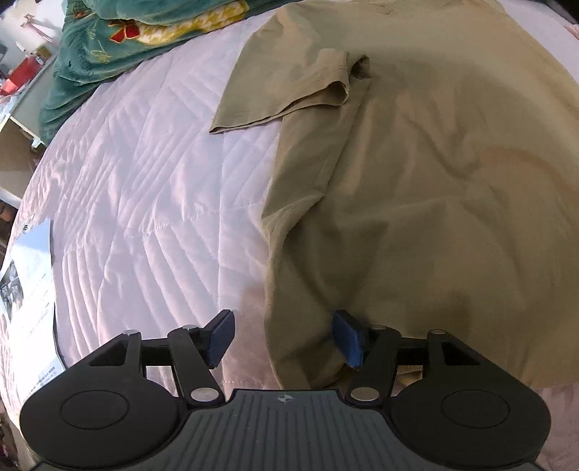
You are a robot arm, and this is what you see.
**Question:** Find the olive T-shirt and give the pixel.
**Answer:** (416, 188)

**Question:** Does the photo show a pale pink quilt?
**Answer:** Yes.

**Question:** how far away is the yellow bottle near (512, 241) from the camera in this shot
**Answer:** Yellow bottle not found.

